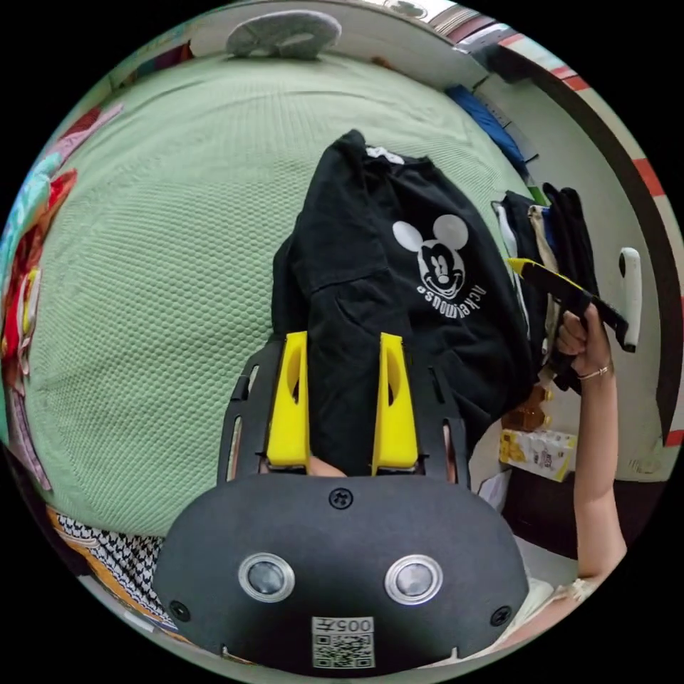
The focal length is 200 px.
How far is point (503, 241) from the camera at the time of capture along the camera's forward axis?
1.198 feet

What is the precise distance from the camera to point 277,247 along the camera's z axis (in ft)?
0.623

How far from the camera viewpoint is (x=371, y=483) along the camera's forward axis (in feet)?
0.167

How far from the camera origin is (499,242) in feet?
1.160

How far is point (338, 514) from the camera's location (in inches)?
1.72
